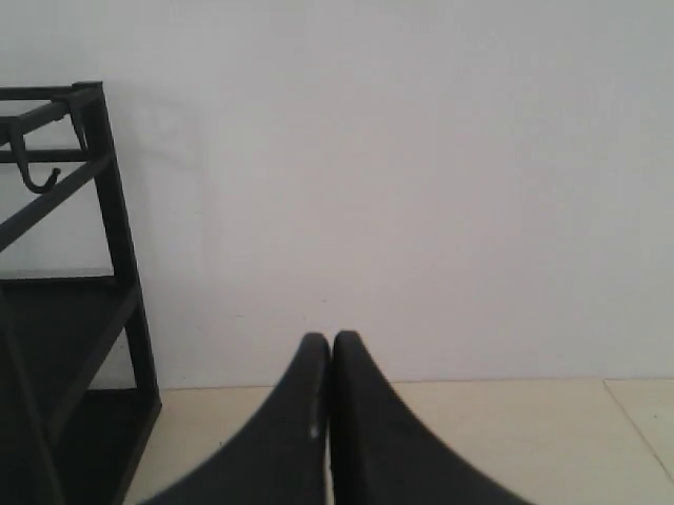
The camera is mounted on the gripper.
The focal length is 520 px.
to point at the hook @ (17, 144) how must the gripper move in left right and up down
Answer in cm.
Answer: 20.3 to the left and 0.6 up
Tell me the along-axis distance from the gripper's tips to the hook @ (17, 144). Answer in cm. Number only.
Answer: 23.9
